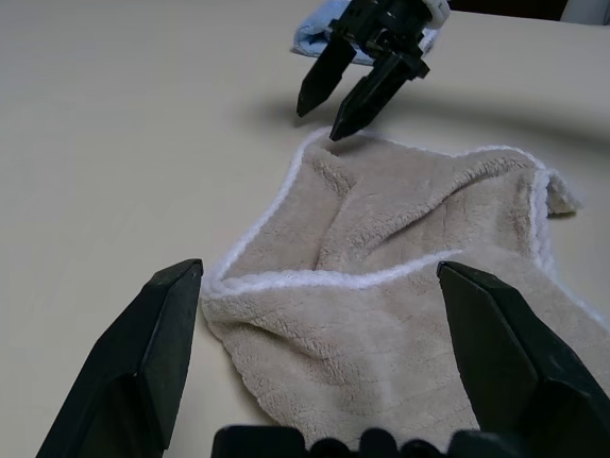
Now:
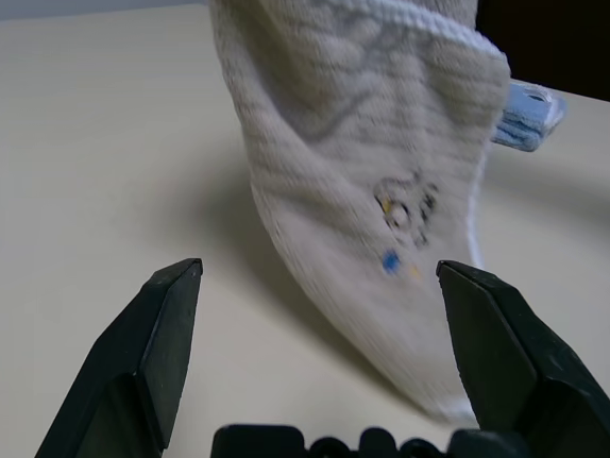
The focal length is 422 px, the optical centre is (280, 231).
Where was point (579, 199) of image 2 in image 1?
[456, 108]
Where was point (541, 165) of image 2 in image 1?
[424, 82]
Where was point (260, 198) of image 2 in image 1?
moved
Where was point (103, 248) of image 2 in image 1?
[2, 232]
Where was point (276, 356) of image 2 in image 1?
hidden
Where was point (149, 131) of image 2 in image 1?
[36, 108]
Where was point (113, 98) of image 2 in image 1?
out of view
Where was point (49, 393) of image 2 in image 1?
out of view
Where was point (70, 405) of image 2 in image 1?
on the gripper
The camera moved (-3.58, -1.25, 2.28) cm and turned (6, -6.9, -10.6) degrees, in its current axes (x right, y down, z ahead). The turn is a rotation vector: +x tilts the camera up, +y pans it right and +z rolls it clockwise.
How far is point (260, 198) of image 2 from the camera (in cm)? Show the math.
In image 1: it moved, so can't triangulate
Depth by eye ≈ 20.4 cm
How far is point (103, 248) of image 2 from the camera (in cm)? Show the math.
In image 1: (2, 232)
Lens distortion: small
Without the rotation = (2, 232) rotated by (-6, 6.9, 10.6) degrees = (70, 231)
Disparity in x = 70 − 103 = -33 px
Pixels from centre = 70 − 280 = -210 px
Depth = (focal length × move right − pixels from centre × move ahead) ÷ disparity = (422 × (-3.58) − (-210) × 2.28) ÷ (-33) = (-1510.76 − (-478.8)) ÷ (-33) = -1031.96 ÷ (-33) = 31.3 cm
